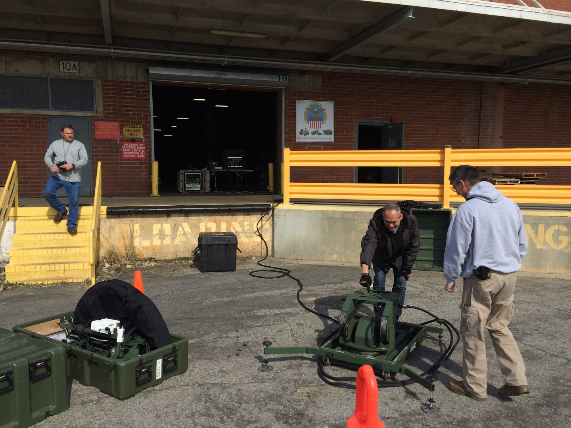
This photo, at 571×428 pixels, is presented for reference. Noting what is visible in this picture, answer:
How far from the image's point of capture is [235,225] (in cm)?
966

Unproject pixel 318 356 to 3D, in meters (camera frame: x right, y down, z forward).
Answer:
(0.33, 1.42, 4.69)

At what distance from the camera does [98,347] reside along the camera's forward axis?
4395 mm

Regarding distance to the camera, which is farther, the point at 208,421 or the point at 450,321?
the point at 450,321

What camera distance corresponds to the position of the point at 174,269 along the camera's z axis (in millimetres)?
8875

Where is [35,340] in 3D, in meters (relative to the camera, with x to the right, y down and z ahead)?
(-2.09, 1.06, 3.94)

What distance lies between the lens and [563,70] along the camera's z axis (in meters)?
14.6

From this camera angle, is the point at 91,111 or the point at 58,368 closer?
the point at 58,368

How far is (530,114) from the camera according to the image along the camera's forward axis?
15531 millimetres

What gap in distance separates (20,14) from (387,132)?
1013 centimetres

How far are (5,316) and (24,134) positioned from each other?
273 inches

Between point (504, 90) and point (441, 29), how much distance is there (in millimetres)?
5552

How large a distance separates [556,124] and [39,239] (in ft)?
51.8

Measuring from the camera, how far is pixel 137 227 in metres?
9.12

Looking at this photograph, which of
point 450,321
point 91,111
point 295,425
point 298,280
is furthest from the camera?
point 91,111

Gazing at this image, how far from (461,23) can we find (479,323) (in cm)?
913

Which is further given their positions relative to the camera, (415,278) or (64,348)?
(415,278)

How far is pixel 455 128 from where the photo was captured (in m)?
15.0

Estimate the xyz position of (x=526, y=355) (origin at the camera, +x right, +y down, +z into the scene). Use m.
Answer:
(2.53, 1.49, 4.94)

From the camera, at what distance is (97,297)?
460 cm

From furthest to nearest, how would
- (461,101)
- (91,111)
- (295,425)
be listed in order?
(461,101) > (91,111) > (295,425)

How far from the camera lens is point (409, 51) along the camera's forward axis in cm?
1305

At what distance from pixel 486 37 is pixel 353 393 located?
10360mm
